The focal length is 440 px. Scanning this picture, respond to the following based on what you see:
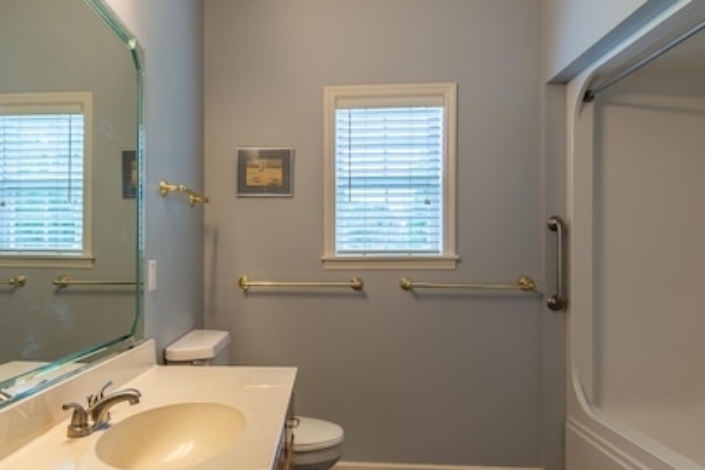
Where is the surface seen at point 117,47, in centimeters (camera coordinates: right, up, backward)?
(-74, 58, -130)

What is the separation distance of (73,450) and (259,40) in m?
2.11

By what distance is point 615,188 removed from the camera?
2381mm

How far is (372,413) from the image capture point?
2.27m

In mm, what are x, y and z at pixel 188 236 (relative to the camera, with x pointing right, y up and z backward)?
(-776, -9, -1959)

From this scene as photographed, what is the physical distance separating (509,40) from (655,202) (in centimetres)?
106

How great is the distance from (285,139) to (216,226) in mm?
581

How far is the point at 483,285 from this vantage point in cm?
234

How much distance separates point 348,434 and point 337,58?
6.40 feet

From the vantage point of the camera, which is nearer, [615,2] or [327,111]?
[615,2]

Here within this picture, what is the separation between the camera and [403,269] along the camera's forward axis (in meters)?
2.32

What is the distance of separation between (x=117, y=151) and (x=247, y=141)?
104 centimetres

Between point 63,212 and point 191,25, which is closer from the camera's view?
point 63,212

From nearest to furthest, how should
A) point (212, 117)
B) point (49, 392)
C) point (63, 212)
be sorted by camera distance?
point (49, 392) → point (63, 212) → point (212, 117)

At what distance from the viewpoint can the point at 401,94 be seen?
2.38 meters

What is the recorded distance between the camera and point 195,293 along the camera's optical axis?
6.73 ft

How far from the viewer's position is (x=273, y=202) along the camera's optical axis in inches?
90.1

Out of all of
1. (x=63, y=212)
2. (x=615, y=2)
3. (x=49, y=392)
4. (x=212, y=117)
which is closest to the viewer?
(x=49, y=392)

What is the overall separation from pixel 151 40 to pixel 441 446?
2.27 metres

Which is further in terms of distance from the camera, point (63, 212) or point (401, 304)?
point (401, 304)

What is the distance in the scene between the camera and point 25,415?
2.58 ft

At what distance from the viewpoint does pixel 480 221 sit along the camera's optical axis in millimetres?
2371

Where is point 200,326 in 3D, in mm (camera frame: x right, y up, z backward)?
(-796, -477, -2153)
